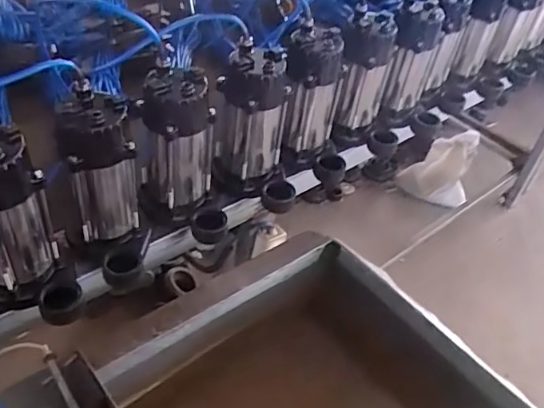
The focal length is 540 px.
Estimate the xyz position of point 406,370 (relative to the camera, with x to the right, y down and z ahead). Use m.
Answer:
(0.189, 0.234, 0.772)

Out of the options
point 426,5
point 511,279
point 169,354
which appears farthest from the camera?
point 511,279

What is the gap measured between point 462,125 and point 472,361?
65.38 inches

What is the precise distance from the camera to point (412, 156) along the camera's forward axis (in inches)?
84.65

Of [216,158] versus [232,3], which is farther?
[232,3]

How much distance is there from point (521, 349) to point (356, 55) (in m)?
1.26

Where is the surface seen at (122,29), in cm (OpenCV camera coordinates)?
(-32.3, -37.8, 116.9)

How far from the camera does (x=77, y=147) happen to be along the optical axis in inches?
26.10

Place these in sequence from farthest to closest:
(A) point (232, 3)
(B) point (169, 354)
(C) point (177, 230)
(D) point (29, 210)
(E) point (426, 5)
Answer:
(A) point (232, 3), (E) point (426, 5), (C) point (177, 230), (B) point (169, 354), (D) point (29, 210)

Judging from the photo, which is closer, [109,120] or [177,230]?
[109,120]

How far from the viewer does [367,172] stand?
2170 mm

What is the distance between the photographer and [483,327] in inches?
71.61

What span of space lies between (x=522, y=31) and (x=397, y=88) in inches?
16.91

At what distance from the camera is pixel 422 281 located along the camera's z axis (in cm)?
191.7

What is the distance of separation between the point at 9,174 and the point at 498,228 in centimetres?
184.6

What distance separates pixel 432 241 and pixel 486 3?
105.0 centimetres

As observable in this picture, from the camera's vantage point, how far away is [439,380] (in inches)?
29.55

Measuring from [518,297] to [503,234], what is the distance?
0.26 metres

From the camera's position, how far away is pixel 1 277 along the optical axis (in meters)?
0.68

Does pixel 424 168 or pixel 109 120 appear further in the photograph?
pixel 424 168

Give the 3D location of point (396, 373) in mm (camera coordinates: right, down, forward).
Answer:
(176, 240, 775)

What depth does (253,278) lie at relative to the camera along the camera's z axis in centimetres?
81.2

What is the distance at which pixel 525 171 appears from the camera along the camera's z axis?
6.696 ft
